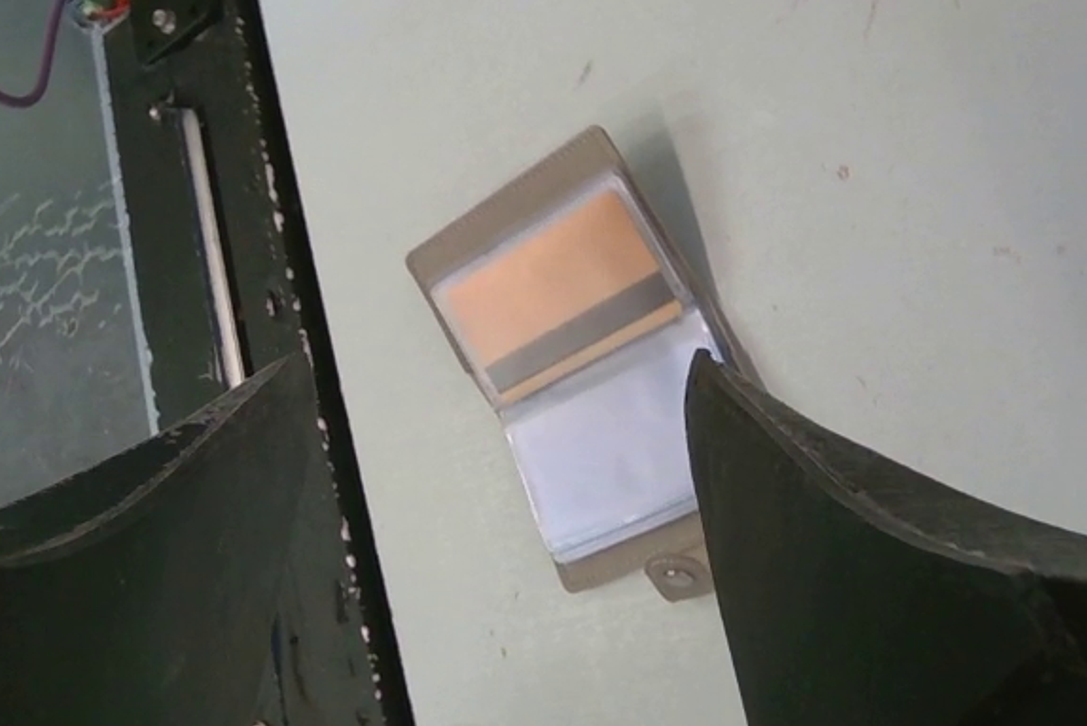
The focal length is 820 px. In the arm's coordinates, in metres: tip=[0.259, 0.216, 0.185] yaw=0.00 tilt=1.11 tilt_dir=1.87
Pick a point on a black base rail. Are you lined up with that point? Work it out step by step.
Black base rail: pixel (245, 209)
Spot straight below the gripper: (744, 383)
Gap right in the image ≈ -0.268 m
Gap up in the image ≈ 0.097 m
Image right, in the arm's axes = (cos(yaw), sin(yaw)) = (cos(0.00), sin(0.00)) = (1.000, 0.000)
Image up, in the arm's axes = (-sin(yaw), cos(yaw)) = (0.000, 1.000)
Move = gap right * image right + gap up * image up = -0.268 * (1.000, 0.000) + 0.097 * (0.000, 1.000) = (-0.268, 0.097) m
New position = tip + move = (0.259, 0.216) + (-0.268, 0.097) = (-0.009, 0.313) m
Distance to move = sqrt((-0.268)^2 + 0.097^2) = 0.285 m
Lined up (within 0.02 m)? 0.285 >= 0.02, so no
